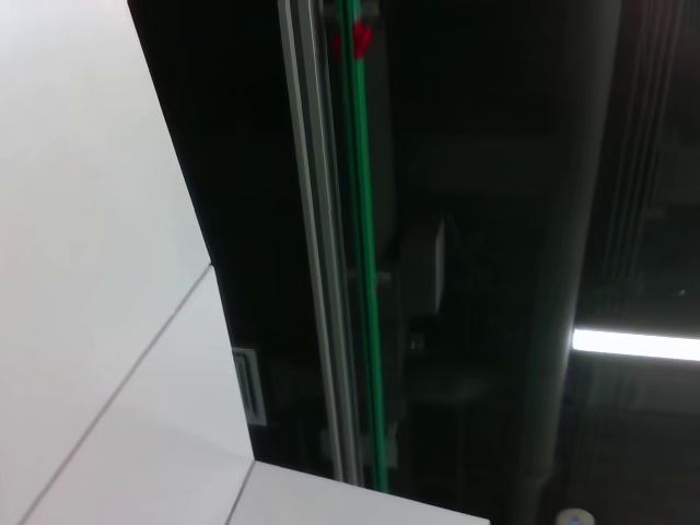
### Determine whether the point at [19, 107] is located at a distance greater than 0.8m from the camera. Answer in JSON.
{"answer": false}

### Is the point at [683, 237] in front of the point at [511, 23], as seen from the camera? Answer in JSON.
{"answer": false}

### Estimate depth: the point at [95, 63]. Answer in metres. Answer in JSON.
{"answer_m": 0.67}

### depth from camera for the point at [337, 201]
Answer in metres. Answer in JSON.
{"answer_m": 2.66}

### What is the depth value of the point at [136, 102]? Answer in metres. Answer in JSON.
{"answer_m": 0.74}

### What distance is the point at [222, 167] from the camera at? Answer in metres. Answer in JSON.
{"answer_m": 2.75}

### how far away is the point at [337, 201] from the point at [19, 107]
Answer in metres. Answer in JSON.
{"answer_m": 2.10}

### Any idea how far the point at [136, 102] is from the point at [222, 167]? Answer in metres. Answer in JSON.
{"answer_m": 2.04}

